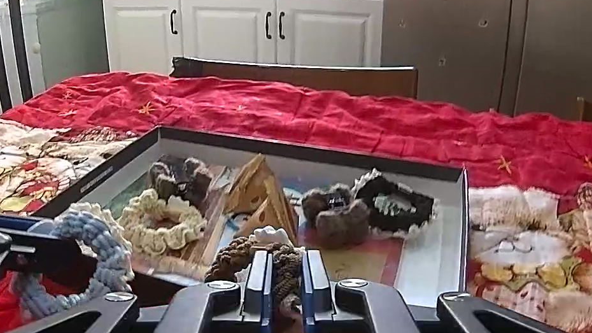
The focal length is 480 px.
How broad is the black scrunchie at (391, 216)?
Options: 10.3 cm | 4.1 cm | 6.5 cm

6.5 cm

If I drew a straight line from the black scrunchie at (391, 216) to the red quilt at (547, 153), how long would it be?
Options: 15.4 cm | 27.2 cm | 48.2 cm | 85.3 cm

27.2 cm

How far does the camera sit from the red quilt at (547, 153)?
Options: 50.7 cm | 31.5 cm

50.7 cm

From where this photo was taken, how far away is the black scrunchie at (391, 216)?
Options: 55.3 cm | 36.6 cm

36.6 cm

